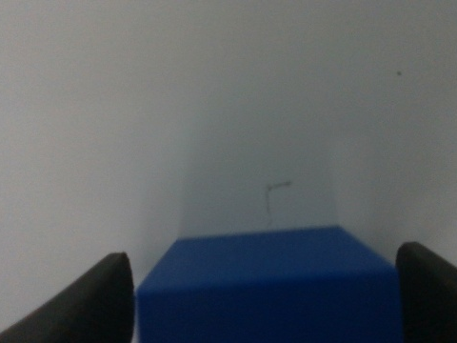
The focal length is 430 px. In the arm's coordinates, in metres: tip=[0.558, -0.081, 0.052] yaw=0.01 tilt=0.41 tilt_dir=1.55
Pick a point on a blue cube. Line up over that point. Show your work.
Blue cube: pixel (268, 285)
Going straight down, the gripper lands at: (271, 277)
Offset right in the picture ~ -0.002 m
Offset up in the picture ~ 0.001 m
Picture right, in the arm's axes = (cos(yaw), sin(yaw)) = (cos(0.01), sin(0.01)) = (1.000, 0.010)
Picture up, in the arm's axes = (-sin(yaw), cos(yaw)) = (-0.010, 1.000)
Move = offset right * picture right + offset up * picture up = -0.002 * (1.000, 0.010) + 0.001 * (-0.010, 1.000) = (-0.002, 0.001) m
Goal = tip + move = (0.558, -0.081) + (-0.002, 0.001) = (0.556, -0.080) m
Distance to move = sqrt((-0.002)**2 + 0.001**2) = 0.002 m
Lined up before the move (within 0.02 m)? 0.002 < 0.02, so yes
